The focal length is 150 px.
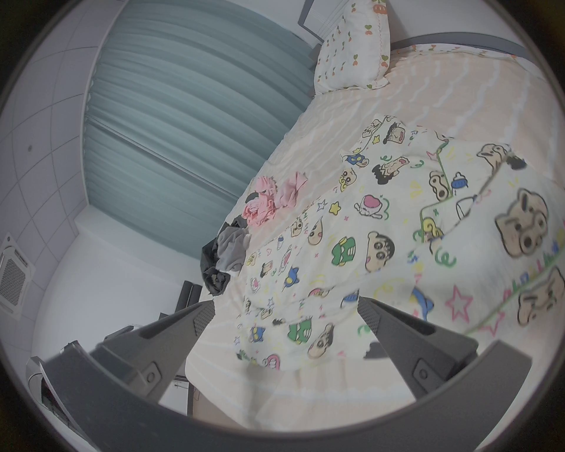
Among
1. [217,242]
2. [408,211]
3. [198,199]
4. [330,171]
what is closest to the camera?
[408,211]

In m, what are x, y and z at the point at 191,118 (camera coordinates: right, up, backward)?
(-0.872, 1.030, -1.132)

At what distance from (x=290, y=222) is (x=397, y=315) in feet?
1.163

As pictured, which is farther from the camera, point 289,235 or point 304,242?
point 289,235

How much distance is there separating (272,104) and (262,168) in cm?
63.8

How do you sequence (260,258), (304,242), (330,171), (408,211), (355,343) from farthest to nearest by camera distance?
(260,258)
(330,171)
(304,242)
(408,211)
(355,343)

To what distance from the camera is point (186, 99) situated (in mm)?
999

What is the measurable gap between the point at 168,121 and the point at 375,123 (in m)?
1.779

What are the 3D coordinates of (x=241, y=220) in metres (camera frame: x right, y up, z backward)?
(-0.210, 0.029, -0.770)

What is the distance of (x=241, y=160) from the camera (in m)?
1.480

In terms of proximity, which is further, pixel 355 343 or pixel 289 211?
pixel 289 211

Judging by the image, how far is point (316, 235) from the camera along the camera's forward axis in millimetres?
278

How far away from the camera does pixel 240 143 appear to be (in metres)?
1.359

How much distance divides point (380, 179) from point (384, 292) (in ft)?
0.559

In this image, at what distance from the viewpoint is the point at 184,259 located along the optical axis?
95.45 inches

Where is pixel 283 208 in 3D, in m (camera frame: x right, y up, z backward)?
(0.003, 0.056, -0.486)

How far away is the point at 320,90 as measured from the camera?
2.271 ft

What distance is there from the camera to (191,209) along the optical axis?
1826mm

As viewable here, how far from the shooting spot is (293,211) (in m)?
0.420

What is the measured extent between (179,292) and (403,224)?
296.6cm

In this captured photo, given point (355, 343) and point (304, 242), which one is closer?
point (355, 343)

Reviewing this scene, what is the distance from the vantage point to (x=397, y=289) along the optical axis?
12.1 centimetres

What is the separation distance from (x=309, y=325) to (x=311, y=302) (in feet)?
0.112
